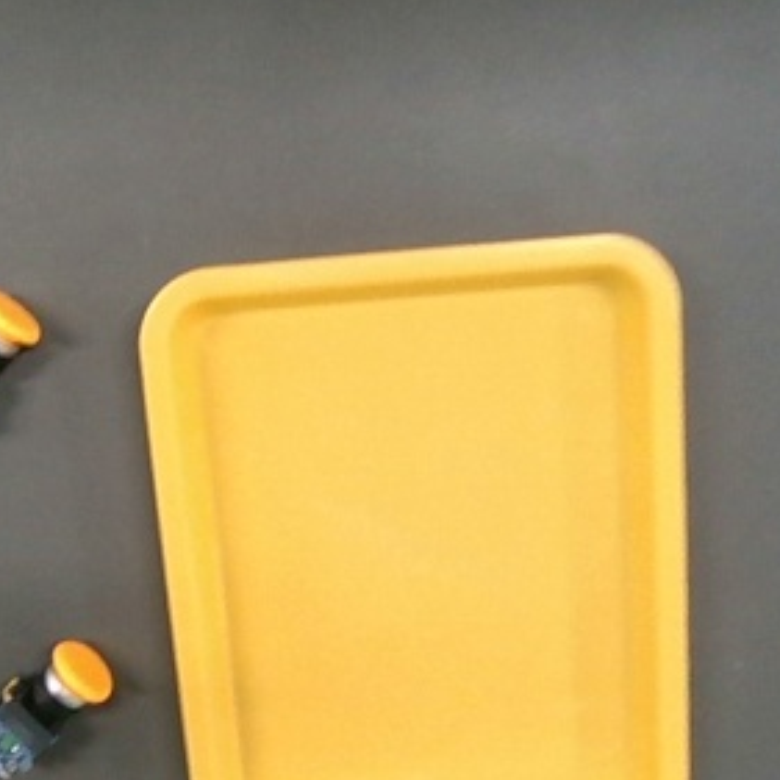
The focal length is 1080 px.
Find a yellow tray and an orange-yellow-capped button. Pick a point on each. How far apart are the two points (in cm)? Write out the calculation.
Yellow tray: at (417, 448), depth ≈ 56.8 cm
Orange-yellow-capped button: at (4, 315), depth ≈ 53.9 cm
Difference in the image plane ≈ 22.1 cm
Depth difference = 56.8 - 53.9 = 2.9 cm
Total distance = sqrt(difference in the image plane^2 + depth difference^2) = sqrt(22.1^2 + 2.9^2) = 22.3 cm
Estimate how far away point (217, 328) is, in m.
0.560
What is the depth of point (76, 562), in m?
0.591
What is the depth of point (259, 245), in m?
0.554
